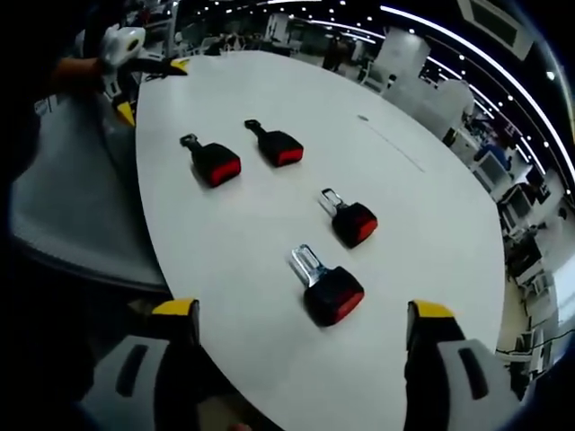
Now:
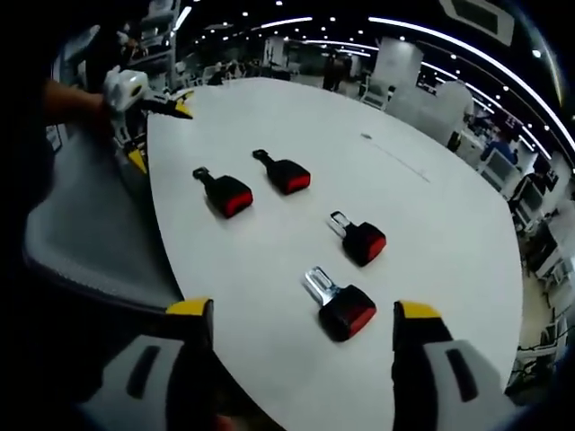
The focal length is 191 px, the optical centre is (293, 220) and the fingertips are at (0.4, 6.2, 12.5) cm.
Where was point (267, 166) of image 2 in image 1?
[258, 136]
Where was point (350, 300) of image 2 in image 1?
[338, 283]
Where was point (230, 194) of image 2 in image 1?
[218, 162]
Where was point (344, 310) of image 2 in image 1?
[332, 293]
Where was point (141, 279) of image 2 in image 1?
[119, 251]
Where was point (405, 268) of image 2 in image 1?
[394, 253]
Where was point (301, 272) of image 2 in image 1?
[287, 249]
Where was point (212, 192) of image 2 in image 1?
[199, 160]
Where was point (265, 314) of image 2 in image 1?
[248, 293]
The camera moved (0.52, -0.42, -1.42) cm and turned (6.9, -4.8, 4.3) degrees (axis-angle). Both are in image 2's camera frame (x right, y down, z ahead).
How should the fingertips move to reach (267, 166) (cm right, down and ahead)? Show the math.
Match in image 1: (258, 136)
Lens distortion: small
Corrected for the turn = (258, 136) rotated by (-6.9, 4.8, -4.3) degrees = (270, 165)
Disparity in x = 270 − 267 = 3 px, too small to triangulate
Estimated depth ≈ 32.5 cm
Right of the camera ≈ -4.6 cm
Down from the camera ≈ -9.6 cm
From the fingertips = (right, down, depth) − fingertips = (-4.6, -9.6, 32.5) − (0.4, 6.2, 12.5) = (-5.0, -15.8, 20.0) cm
Would the fingertips close on that exact spot? no
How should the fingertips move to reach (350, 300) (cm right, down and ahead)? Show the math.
Match in image 1: (338, 283)
Lens distortion: too large to triangulate
Estimated depth ≈ 17.4 cm
Right of the camera ≈ 5.8 cm
Down from the camera ≈ 8.0 cm
From the fingertips = (right, down, depth) − fingertips = (5.8, 8.0, 17.4) − (0.4, 6.2, 12.5) = (5.4, 1.8, 4.9) cm
Would the fingertips close on that exact spot? no
